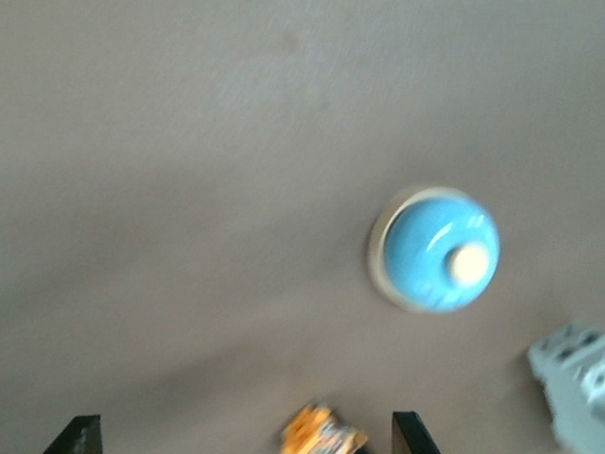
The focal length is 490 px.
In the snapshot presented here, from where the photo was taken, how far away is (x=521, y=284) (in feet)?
0.963

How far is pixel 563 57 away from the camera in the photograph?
276 millimetres

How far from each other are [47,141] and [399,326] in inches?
8.00

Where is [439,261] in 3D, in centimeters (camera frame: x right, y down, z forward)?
(6.4, 1.6, 23.5)

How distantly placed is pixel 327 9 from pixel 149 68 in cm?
8.9

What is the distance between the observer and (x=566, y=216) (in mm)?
294

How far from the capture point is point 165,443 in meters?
0.254

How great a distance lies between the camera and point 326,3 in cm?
23.9

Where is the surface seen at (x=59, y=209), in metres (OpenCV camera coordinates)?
(-0.113, -0.008, 0.223)

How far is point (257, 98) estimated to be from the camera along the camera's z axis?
0.238 metres

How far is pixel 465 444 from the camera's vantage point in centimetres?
30.2

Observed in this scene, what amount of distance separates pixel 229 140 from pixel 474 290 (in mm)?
140

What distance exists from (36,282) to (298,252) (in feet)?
0.419

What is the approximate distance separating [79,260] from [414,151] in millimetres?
178

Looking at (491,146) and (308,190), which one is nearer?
(308,190)

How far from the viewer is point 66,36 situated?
8.37 inches

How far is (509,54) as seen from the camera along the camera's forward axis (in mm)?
268

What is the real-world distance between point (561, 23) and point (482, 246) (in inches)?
5.34

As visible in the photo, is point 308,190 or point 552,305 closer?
point 308,190

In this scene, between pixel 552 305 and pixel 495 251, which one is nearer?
pixel 495 251

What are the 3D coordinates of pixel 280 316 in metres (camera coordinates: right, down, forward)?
(-0.012, 0.047, 0.259)

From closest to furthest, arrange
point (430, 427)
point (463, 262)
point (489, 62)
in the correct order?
point (463, 262) → point (489, 62) → point (430, 427)

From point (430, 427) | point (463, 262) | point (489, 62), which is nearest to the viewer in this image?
point (463, 262)
